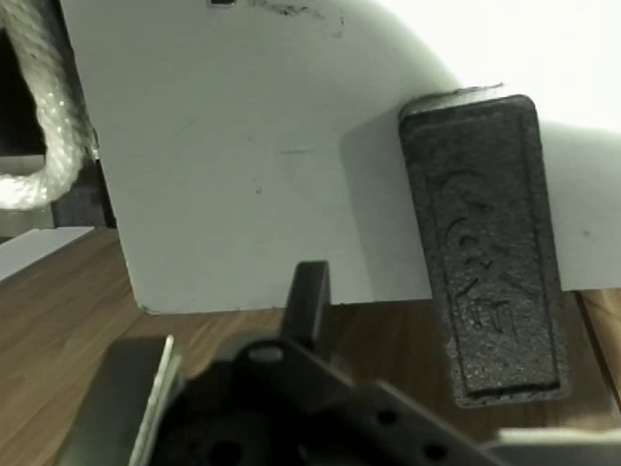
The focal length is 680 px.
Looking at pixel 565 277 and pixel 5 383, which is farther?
pixel 5 383

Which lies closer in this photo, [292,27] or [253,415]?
[253,415]

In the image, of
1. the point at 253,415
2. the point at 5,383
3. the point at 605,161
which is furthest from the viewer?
the point at 5,383

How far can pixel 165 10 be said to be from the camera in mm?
283

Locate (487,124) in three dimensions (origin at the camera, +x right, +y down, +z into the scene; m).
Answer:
(0.064, -0.039, 0.240)

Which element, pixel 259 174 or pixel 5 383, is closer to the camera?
pixel 259 174

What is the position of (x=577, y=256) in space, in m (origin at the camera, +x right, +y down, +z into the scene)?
(0.110, 0.010, 0.271)

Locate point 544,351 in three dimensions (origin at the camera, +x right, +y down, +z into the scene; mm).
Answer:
(94, 48, 268)

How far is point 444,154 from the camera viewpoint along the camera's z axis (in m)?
0.247

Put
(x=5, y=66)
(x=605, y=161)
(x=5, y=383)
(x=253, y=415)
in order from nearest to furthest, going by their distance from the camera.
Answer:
(x=253, y=415), (x=605, y=161), (x=5, y=66), (x=5, y=383)

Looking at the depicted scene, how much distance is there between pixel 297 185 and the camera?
0.292 metres

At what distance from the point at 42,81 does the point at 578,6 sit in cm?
22.9

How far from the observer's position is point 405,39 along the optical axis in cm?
26.1

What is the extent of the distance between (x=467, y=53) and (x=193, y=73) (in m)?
0.112

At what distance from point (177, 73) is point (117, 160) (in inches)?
1.92

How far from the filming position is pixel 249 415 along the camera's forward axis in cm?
11.5

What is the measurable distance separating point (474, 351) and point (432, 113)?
0.098 metres

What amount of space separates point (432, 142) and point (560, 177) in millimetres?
58

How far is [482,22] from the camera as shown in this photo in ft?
0.827

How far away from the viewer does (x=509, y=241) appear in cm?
25.2

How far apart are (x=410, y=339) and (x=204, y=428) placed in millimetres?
777

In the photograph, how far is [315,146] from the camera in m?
0.285

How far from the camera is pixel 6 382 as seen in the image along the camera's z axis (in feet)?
2.740
